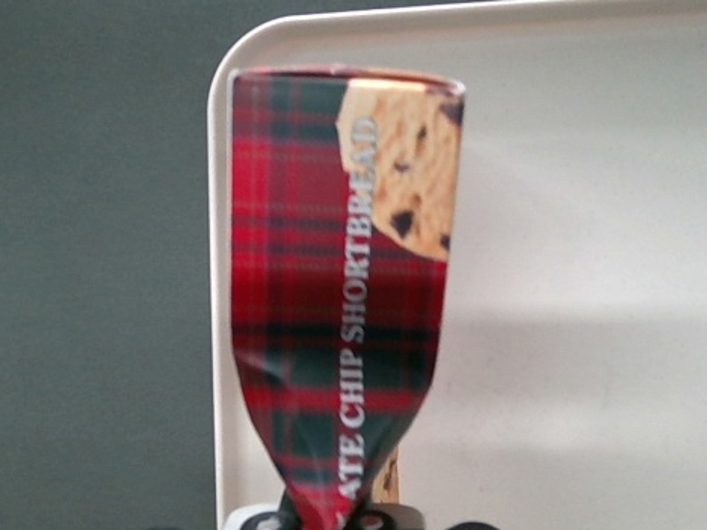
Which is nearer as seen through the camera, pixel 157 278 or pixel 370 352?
pixel 370 352

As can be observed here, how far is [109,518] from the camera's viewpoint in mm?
251

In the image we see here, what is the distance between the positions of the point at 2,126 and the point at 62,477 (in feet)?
0.509

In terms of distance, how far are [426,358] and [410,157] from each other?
3.6 centimetres

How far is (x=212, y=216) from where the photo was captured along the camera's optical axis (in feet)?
0.773

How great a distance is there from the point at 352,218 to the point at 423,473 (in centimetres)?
15.6

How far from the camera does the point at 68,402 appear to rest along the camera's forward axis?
0.255 meters

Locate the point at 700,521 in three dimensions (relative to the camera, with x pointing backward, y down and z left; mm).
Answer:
(-211, 96, -130)

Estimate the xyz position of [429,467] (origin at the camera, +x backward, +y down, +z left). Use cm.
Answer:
(-22.7, 8.0, -3.0)

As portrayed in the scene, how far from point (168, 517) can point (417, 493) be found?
107 mm

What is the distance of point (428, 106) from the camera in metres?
0.101

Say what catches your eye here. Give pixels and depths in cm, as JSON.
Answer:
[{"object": "red cookie box", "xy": [339, 292], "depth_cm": 10.4}]

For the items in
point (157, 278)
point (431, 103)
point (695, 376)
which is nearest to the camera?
point (431, 103)

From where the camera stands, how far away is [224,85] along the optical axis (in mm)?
236

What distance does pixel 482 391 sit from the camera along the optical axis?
0.223m

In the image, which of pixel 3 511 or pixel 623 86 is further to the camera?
pixel 3 511

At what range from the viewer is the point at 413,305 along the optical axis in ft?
0.343

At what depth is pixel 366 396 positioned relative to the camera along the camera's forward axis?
0.106 meters
